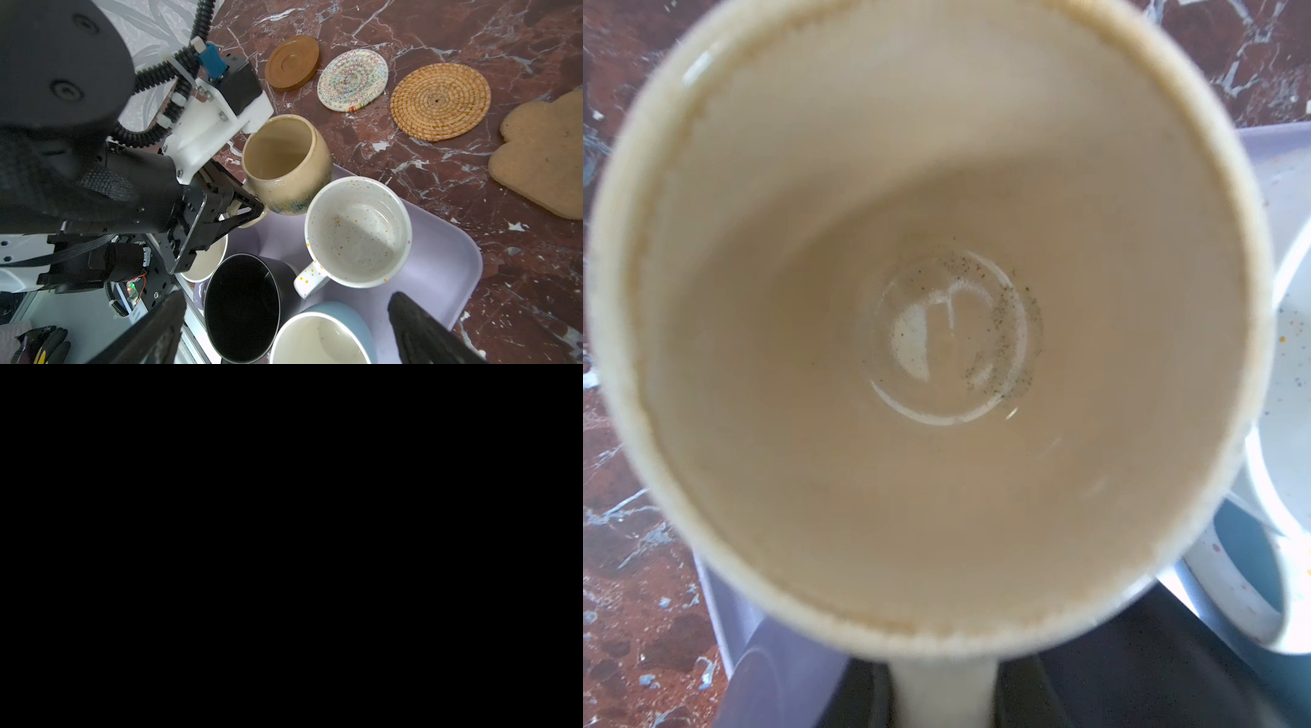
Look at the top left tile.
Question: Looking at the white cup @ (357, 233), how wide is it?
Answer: approx. 8.7 cm

